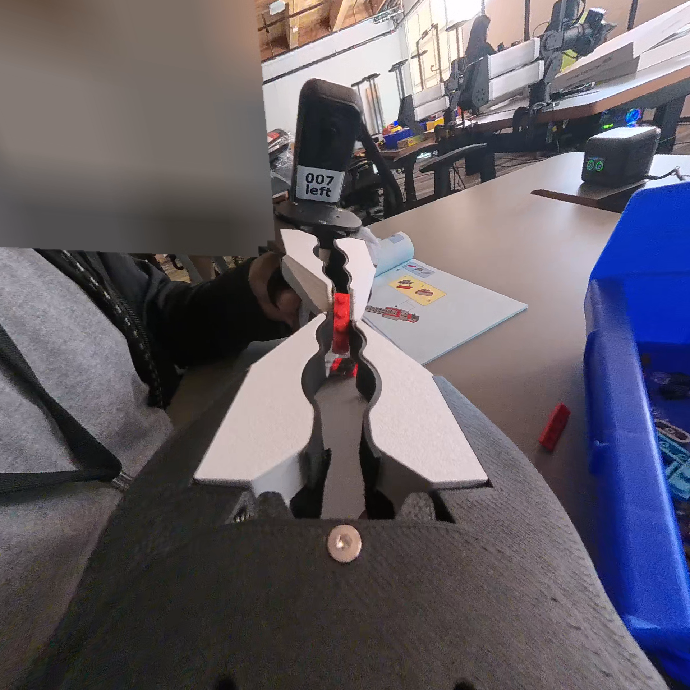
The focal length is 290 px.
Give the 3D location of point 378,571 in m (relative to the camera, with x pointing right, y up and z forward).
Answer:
(0.006, -0.037, 0.047)

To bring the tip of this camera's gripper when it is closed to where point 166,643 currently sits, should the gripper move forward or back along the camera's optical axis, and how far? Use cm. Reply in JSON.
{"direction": "back", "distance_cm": 11.3}

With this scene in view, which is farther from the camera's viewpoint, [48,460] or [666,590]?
[48,460]

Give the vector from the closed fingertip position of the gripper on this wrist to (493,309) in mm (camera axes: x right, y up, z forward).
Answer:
(148, 21, 134)

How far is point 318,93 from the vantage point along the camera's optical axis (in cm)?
19.4

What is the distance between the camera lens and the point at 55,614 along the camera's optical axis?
158mm

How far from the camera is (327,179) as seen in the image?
0.245 m

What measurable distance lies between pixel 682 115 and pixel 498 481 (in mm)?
4956

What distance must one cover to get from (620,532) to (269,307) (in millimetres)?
284

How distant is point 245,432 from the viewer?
7.5 centimetres

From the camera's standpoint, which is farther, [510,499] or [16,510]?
[16,510]

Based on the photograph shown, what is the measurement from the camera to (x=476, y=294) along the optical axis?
31.3 cm

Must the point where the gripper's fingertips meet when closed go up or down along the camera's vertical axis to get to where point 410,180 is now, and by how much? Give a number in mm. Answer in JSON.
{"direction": "up", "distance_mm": 964}

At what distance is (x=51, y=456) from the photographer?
0.555 feet

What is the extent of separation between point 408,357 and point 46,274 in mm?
256

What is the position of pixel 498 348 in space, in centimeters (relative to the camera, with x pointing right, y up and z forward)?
(13.0, -0.3, 24.6)

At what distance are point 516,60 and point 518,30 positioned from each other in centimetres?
388.5

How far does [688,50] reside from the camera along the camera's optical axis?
1.039m

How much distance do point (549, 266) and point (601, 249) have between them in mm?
55

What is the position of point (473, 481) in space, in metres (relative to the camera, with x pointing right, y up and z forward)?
(0.029, -0.031, 0.065)

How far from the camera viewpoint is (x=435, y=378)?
9.5 cm

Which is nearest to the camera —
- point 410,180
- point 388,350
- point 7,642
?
point 388,350

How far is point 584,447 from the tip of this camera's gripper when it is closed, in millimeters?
159

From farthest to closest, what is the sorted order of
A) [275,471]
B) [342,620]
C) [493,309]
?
[493,309], [275,471], [342,620]

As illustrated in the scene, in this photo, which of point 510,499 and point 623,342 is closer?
point 510,499

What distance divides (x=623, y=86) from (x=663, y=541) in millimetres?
1403

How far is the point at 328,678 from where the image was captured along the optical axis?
0.123 feet
